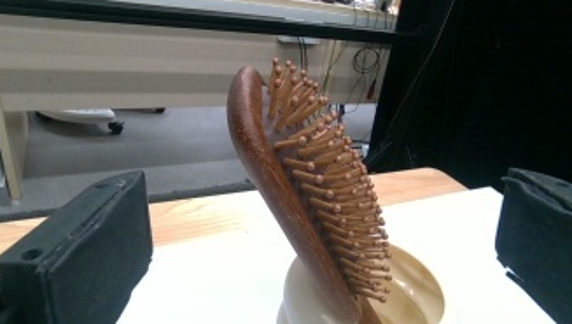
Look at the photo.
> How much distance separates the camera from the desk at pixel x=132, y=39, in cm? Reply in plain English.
The camera sees the desk at pixel x=132, y=39 at a depth of 120.6 cm.
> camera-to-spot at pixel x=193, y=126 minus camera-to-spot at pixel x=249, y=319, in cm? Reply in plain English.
Relative to the spot at pixel x=249, y=319, the spot at pixel x=193, y=126 is further back by 168.9 cm.
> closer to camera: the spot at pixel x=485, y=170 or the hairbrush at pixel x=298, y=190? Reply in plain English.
Depth-wise, of the spot at pixel x=485, y=170 and the hairbrush at pixel x=298, y=190, the nearer is the hairbrush at pixel x=298, y=190.
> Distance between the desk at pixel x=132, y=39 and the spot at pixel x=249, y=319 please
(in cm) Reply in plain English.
The distance from the desk at pixel x=132, y=39 to the spot at pixel x=249, y=319 is 114.1 cm.
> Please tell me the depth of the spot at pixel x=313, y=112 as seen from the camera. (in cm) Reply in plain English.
From the look of it, the spot at pixel x=313, y=112 is 15.6 cm from the camera.
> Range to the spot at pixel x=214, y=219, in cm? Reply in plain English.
The spot at pixel x=214, y=219 lies at roughly 41.9 cm from the camera.
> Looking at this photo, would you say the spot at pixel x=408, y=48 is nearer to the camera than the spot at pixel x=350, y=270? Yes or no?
No.
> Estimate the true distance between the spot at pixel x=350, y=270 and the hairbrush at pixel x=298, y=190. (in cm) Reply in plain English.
Measured in 3D, the distance from the spot at pixel x=350, y=270 to the hairbrush at pixel x=298, y=190 is 5.0 cm.
